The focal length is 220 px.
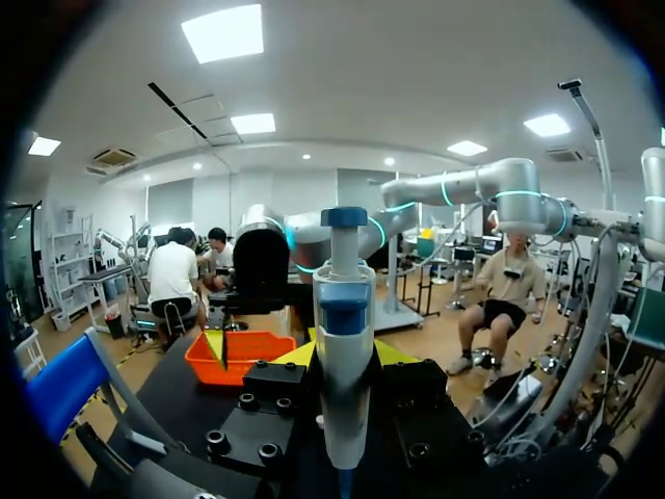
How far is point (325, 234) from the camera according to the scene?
1.337 ft

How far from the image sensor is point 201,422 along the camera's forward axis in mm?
299

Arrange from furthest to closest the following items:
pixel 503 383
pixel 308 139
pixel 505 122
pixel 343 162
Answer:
pixel 343 162 > pixel 308 139 > pixel 505 122 > pixel 503 383

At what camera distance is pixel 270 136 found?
3141 millimetres

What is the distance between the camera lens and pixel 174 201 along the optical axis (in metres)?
4.33

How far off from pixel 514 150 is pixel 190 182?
7.34 m

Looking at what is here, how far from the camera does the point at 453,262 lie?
2.98 metres

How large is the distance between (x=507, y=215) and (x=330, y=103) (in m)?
2.62

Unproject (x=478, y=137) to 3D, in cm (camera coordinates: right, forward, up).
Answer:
(228.3, 278.0, 206.2)

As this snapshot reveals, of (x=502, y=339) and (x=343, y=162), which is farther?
(x=343, y=162)

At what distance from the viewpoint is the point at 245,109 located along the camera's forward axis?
81.86 inches

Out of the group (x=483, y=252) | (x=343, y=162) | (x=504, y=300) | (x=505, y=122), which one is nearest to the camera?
(x=504, y=300)

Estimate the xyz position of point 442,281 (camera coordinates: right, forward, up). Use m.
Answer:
(1.978, 4.088, -0.423)

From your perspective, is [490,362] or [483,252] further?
[483,252]

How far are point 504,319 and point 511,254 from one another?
0.47 meters

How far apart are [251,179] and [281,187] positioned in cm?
76.3

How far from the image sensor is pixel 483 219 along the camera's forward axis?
5918mm

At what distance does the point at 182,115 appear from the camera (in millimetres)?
1725

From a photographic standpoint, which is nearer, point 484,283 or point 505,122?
point 484,283

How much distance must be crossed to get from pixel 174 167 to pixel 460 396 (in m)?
5.55

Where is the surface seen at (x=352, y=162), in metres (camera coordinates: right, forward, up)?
(0.225, 4.735, 2.240)

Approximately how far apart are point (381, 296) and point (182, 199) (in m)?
5.29

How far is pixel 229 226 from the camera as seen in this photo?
4854 mm
